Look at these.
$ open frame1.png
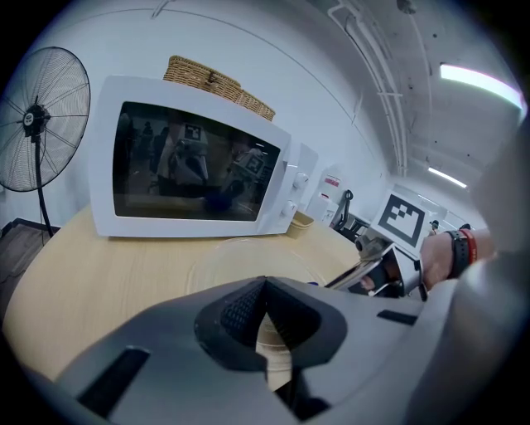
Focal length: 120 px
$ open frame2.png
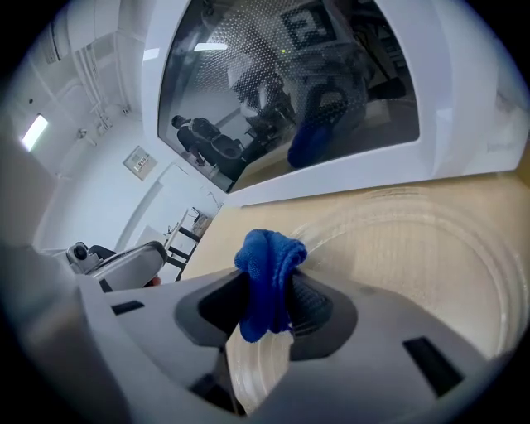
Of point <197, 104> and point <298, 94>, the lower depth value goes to point <298, 94>.
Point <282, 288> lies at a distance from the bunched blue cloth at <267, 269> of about 0.8 inches.
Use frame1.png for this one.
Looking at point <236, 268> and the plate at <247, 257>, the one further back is the plate at <247, 257>.
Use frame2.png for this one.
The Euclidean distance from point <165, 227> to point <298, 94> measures 109.6 inches.
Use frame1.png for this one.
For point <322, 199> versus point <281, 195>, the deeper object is point <322, 199>.
